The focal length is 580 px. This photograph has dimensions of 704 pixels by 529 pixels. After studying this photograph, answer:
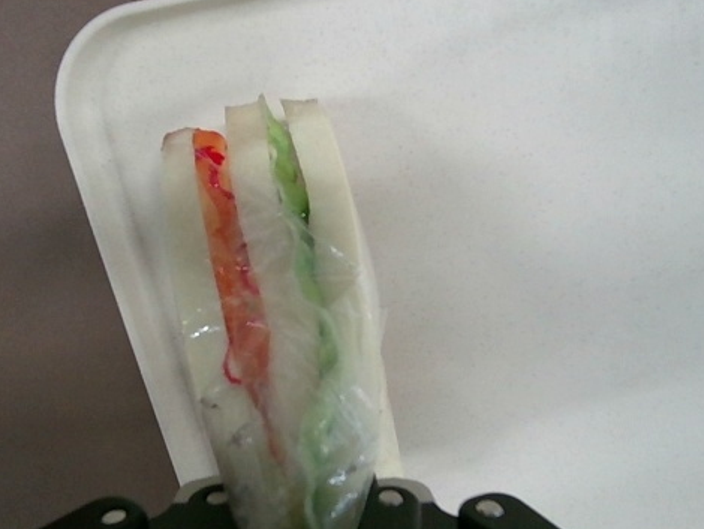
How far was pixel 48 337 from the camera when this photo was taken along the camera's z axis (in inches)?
9.05

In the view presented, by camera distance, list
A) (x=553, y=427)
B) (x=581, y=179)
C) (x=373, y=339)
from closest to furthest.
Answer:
(x=373, y=339)
(x=581, y=179)
(x=553, y=427)

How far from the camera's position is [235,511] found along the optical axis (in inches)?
4.76

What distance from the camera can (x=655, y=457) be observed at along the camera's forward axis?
24.1cm

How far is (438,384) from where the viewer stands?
0.232 metres

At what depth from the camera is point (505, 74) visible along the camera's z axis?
0.197m

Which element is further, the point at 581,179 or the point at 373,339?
the point at 581,179

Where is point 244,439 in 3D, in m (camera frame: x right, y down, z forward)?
(-0.023, 0.038, 0.125)

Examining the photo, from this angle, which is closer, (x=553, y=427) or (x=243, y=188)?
(x=243, y=188)

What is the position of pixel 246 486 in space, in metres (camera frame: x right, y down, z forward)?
(-0.022, 0.047, 0.121)

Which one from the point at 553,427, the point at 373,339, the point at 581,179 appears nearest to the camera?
the point at 373,339

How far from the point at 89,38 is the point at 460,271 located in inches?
5.92

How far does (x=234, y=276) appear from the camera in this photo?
0.139 meters

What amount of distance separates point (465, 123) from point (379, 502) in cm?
13.4

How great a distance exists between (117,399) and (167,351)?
33 millimetres

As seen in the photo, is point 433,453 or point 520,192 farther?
point 433,453

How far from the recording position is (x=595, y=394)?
233mm

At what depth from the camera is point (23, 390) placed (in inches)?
9.33

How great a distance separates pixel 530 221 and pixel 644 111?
0.053m

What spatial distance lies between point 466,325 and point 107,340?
0.142 m

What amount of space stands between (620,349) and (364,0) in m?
0.161

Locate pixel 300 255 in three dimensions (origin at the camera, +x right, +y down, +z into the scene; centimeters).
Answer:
(-1.3, -0.2, 14.2)

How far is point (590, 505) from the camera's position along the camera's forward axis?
248 millimetres
